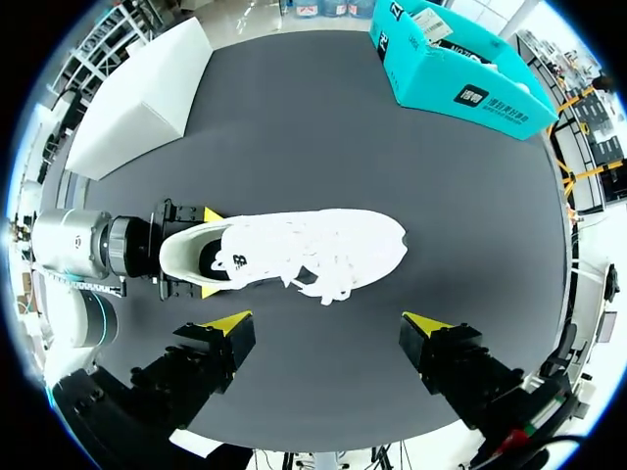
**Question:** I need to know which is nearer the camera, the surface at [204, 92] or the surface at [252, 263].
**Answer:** the surface at [252, 263]

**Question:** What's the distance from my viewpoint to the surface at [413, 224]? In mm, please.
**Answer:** approx. 288 mm

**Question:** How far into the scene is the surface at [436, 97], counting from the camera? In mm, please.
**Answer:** approx. 255 mm

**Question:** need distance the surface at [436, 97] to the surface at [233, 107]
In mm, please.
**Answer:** approx. 362 mm

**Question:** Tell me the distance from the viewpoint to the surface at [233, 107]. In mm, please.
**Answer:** approx. 289 mm

